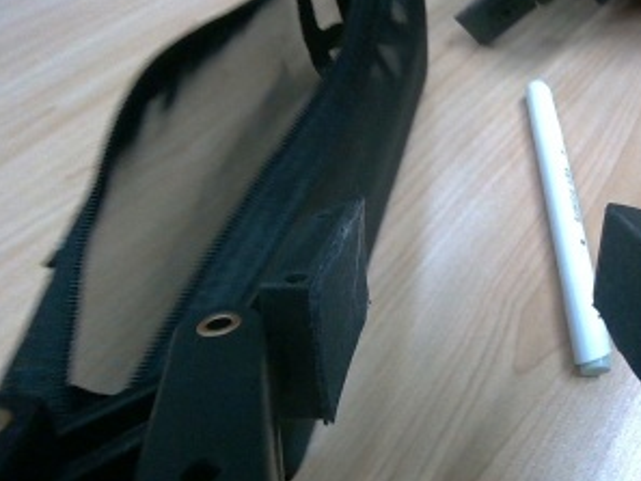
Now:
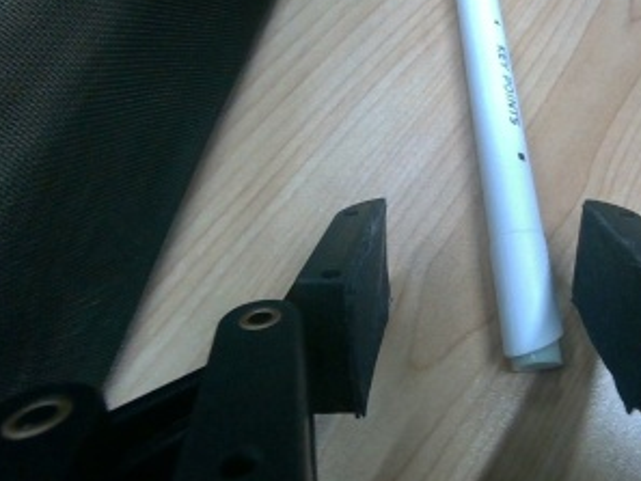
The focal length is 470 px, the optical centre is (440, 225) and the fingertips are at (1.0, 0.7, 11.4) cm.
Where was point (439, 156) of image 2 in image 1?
[525, 238]
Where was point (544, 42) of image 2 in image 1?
[593, 161]
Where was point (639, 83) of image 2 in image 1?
out of view
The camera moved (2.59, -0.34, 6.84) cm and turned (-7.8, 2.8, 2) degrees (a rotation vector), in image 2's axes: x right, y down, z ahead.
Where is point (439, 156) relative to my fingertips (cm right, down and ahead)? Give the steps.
Match in image 1: (525, 238)
Lens distortion: small
Without the rotation = (525, 238) rotated by (7.8, -2.8, -2) degrees = (501, 171)
Disparity in x = 501 - 439 = 62 px
Pixels from centre = 501 - 440 = 61 px
Depth = (focal length * move right - pixels from centre * move ahead) / disparity = (470 * 2.59 - 61 * 6.84) / 62 = (1217.3 - 417.24) / 62 = 800.06 / 62 = 12.9 cm
Right of the camera = (x - centre x) * depth / focal length = (439 - 440) * 12.9 / 470 = 0.0 cm
Down from the camera = (y - centre y) * depth / focal length = (156 - 225) * 12.9 / 470 = -1.9 cm
Offset = (right, down, depth) - fingertips = (0.0, -1.9, 12.9) - (1.0, 0.7, 11.4) = (-1.0, -2.6, 1.5) cm
Would the fingertips close on that exact spot? no
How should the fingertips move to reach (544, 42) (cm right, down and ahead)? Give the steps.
Match in image 1: (593, 161)
Lens distortion: small
Without the rotation = (593, 161) rotated by (7.8, -2.8, -2) degrees = (569, 91)
Disparity in y = 91 - 42 = 49 px
Pixels from centre = 91 - 225 = -134 px
Depth = (focal length * move down - pixels from centre * move ahead) / disparity = (470 * (-0.34) - (-134) * 6.84) / 49 = (-159.8 - (-916.56)) / 49 = 756.76 / 49 = 15.4 cm
Right of the camera = (x - centre x) * depth / focal length = (544 - 440) * 15.4 / 470 = 3.4 cm
Down from the camera = (y - centre y) * depth / focal length = (42 - 225) * 15.4 / 470 = -6.0 cm
Offset = (right, down, depth) - fingertips = (3.4, -6.0, 15.4) - (1.0, 0.7, 11.4) = (2.4, -6.7, 4.0) cm
Would the fingertips close on that exact spot? no
